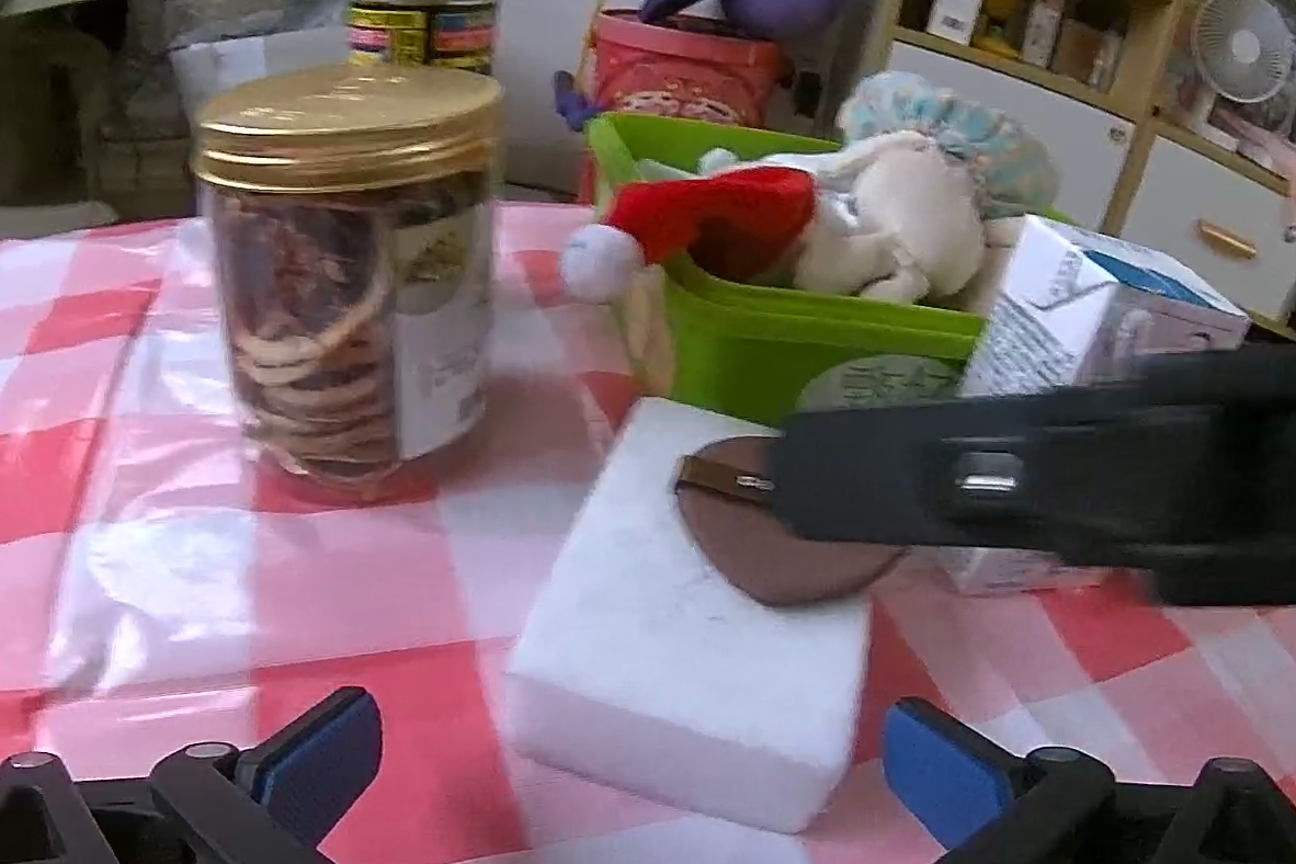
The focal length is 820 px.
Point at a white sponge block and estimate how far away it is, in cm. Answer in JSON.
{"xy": [648, 679], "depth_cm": 15.3}
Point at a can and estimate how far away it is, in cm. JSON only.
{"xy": [447, 25], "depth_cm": 22.4}
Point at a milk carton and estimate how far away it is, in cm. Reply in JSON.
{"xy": [1087, 303], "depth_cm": 16.9}
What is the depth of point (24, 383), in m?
0.24
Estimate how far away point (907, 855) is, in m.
0.16
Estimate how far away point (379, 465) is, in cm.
21.6
